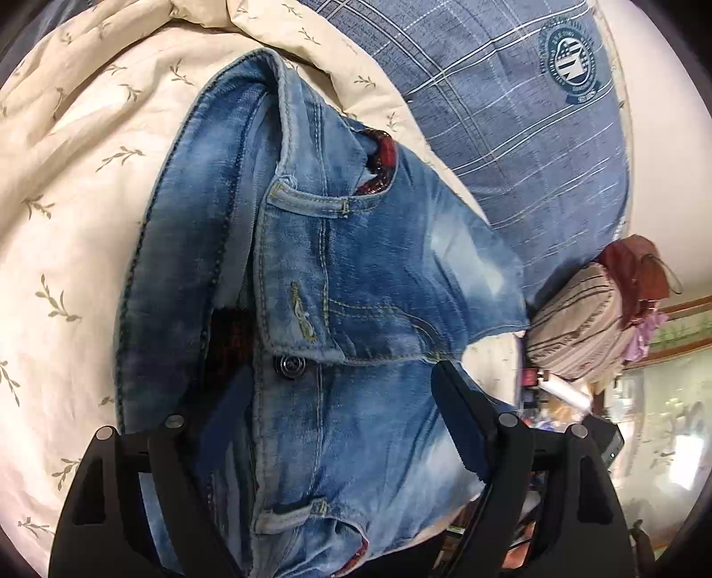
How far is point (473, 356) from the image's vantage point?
0.304 metres

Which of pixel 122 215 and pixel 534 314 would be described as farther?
pixel 534 314

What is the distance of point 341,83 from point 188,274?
0.676 ft

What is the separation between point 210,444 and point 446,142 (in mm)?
379

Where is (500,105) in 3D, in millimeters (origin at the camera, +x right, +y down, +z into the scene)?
(201, -240, 249)

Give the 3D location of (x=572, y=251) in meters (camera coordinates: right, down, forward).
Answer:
(0.504, -0.090, 0.448)

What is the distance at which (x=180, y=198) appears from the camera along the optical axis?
95 mm

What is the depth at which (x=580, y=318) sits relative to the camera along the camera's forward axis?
0.426m

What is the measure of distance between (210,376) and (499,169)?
1.382ft

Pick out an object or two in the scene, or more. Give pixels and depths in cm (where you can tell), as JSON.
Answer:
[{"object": "blue plaid pillow", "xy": [511, 110], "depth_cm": 25.2}, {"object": "striped bag", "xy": [578, 328], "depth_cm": 43.0}, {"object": "brown bag", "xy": [636, 266]}]

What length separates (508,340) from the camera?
0.426 meters

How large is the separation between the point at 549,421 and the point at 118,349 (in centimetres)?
94.6

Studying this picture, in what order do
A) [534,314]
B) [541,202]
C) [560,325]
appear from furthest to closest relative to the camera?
[534,314]
[560,325]
[541,202]

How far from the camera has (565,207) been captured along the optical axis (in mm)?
366

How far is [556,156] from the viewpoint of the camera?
295mm

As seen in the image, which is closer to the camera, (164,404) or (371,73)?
(164,404)

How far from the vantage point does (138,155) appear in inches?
3.42

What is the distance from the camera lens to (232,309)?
0.105 metres
